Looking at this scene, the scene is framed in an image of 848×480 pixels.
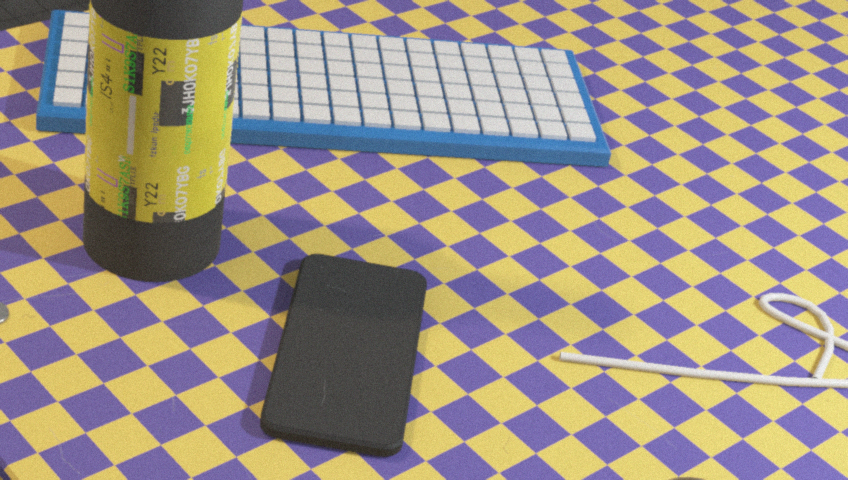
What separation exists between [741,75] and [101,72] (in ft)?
1.74

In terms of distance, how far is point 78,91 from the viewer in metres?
0.97

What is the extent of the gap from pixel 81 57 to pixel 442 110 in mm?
231

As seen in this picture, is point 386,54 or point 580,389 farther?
point 386,54

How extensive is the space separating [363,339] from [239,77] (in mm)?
256

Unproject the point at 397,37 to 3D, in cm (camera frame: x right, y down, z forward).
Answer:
(-1.8, -13.9, 109.1)

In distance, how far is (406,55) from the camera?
1.07 m

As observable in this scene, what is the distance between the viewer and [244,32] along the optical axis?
1.06m

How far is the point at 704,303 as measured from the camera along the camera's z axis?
0.92m

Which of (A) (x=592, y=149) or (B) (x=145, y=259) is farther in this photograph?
(A) (x=592, y=149)

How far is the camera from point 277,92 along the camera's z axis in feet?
3.29

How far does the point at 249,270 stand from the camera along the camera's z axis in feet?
2.89

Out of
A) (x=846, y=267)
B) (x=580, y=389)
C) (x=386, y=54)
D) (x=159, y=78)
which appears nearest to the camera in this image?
(x=159, y=78)

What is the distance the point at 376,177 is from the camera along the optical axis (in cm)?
97.3

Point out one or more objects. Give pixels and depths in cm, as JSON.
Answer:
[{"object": "keyboard", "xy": [373, 95], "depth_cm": 101.8}]

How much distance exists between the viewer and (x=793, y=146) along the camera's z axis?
1.08 m

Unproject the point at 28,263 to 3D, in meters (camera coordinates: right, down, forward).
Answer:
(-0.213, 0.013, 0.856)

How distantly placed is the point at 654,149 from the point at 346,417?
359 mm
